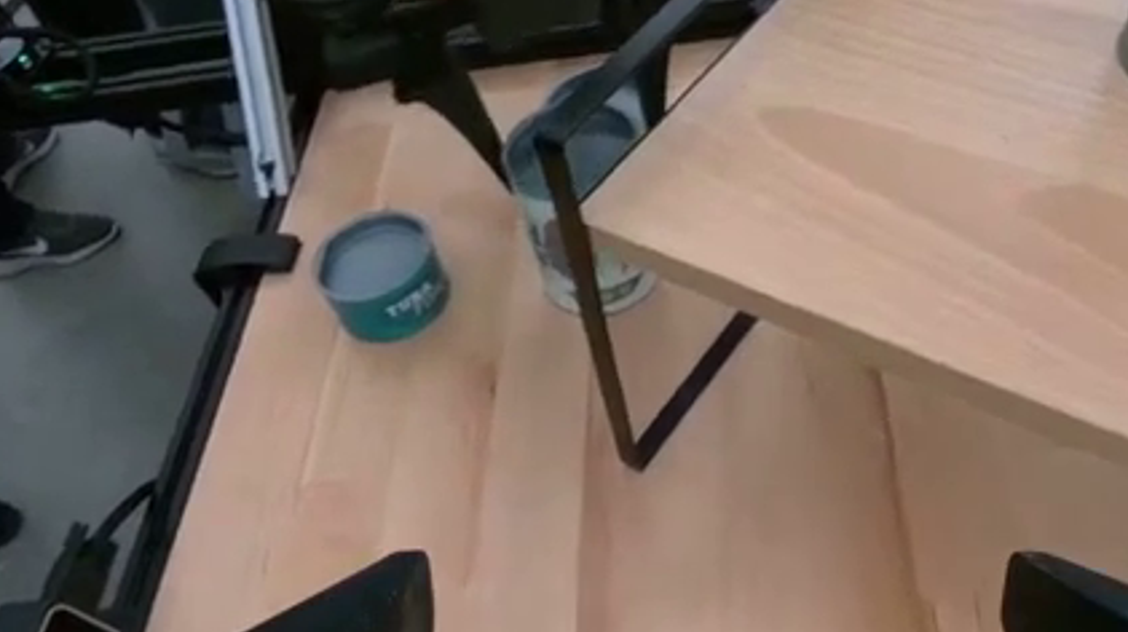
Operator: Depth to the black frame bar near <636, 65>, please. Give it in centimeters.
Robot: That's 25.5 cm.
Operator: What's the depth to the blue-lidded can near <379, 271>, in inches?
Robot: Looks like 17.5 in.
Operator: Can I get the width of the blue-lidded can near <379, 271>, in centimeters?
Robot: Best guess: 5.7 cm.
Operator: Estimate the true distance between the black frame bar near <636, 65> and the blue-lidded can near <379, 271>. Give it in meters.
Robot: They're about 0.234 m apart.
